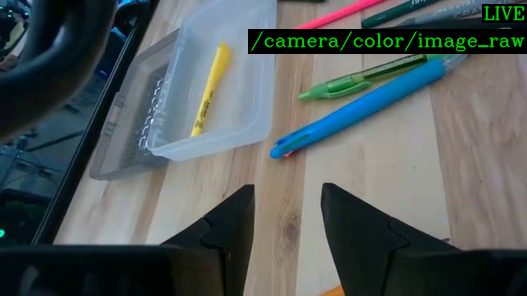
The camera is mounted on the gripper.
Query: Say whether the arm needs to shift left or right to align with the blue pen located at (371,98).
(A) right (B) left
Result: (A)
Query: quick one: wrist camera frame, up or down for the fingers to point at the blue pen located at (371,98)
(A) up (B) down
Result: (A)
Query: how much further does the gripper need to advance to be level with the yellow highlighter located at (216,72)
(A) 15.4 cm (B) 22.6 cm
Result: (B)
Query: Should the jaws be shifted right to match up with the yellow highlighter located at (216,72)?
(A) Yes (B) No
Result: (B)
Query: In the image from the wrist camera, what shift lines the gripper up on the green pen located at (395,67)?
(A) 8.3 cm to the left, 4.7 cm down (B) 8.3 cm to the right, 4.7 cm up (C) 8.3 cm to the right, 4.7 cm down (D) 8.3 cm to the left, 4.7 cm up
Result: (B)
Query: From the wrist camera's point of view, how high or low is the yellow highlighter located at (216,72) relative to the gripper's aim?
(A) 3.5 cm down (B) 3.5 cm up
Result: (B)
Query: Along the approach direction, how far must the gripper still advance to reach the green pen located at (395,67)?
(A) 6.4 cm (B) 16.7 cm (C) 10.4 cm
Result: (C)
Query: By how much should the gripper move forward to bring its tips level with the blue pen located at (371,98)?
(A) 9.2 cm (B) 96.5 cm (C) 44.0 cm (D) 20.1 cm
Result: (A)
